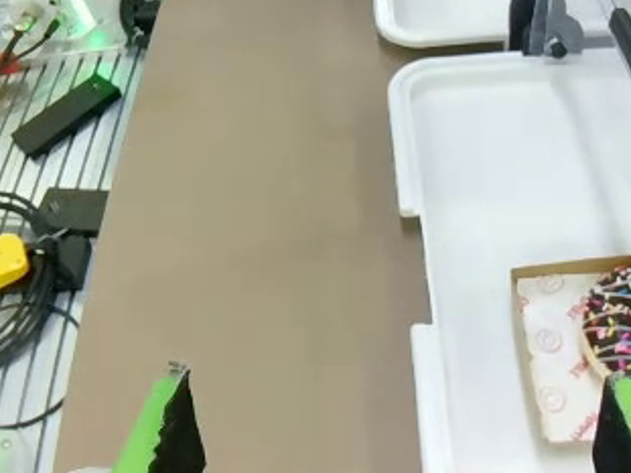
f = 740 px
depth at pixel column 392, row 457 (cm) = 46.1
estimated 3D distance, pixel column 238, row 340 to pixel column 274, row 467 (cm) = 10.4
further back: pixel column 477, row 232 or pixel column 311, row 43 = pixel column 311, row 43
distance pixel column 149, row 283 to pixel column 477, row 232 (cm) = 26.0
